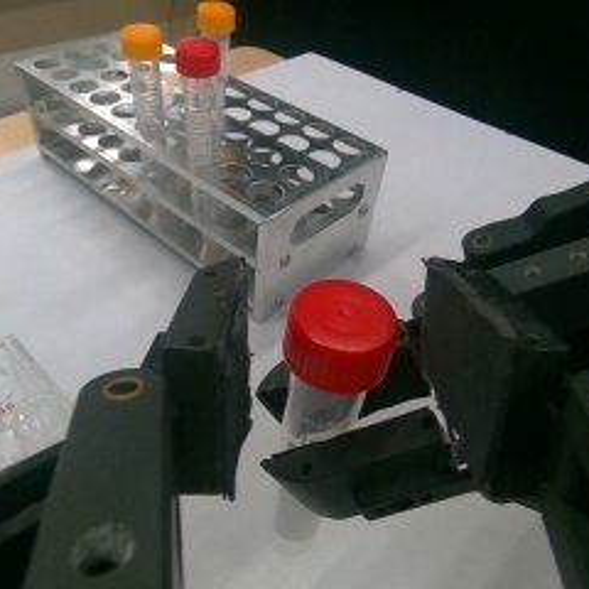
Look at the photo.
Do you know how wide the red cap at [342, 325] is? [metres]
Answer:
0.020 m
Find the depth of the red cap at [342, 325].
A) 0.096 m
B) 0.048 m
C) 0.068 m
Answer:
A
